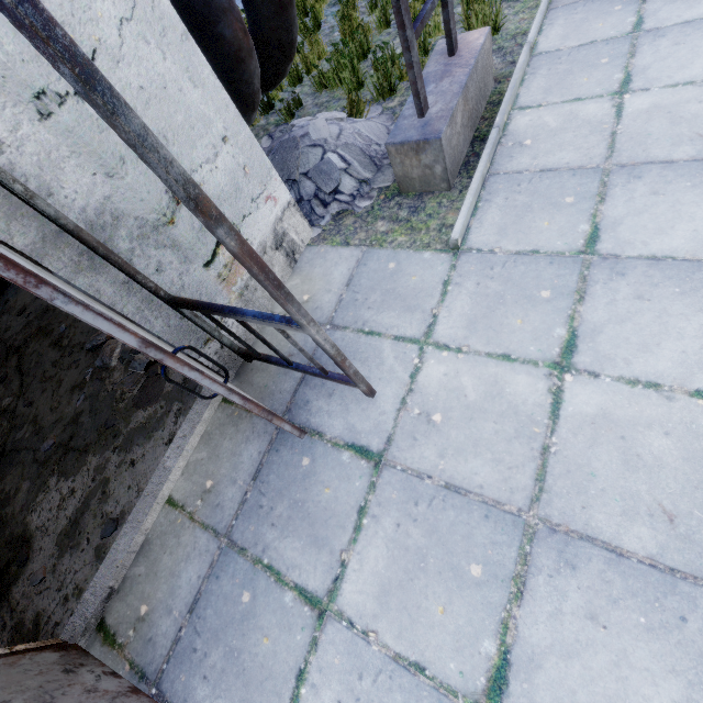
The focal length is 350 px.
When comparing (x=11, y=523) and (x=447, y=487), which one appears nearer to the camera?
(x=447, y=487)

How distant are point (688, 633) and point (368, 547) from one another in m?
1.63

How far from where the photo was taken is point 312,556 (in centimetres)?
246

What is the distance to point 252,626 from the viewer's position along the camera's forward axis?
2.40 m

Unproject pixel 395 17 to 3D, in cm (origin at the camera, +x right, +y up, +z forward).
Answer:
(35, 264, 277)

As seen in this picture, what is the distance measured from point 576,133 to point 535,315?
6.83 feet

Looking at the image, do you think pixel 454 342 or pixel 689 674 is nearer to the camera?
pixel 689 674

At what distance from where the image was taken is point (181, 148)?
272 centimetres

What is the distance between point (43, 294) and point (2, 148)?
1357mm

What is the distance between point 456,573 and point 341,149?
439 centimetres

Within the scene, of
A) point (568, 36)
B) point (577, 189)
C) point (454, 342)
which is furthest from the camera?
point (568, 36)

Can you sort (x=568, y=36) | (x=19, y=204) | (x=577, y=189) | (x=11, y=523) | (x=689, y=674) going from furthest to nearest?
(x=568, y=36)
(x=11, y=523)
(x=577, y=189)
(x=19, y=204)
(x=689, y=674)

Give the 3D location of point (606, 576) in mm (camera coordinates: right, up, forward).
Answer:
(1342, -1181, 1848)

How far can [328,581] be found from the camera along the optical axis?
2346 millimetres

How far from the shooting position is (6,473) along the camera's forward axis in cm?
412

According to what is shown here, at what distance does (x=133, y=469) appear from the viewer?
11.1 feet

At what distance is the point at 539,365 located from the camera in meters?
2.48

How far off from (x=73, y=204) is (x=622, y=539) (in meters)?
3.77

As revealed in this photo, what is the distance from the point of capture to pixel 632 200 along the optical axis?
2807 millimetres

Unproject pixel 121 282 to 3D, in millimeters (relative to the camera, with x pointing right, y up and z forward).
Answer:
(-1660, 495, 2535)

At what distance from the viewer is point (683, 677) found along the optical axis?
1596 mm

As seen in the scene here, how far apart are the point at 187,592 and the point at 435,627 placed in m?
1.88

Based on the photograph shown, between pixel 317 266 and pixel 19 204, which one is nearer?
pixel 19 204
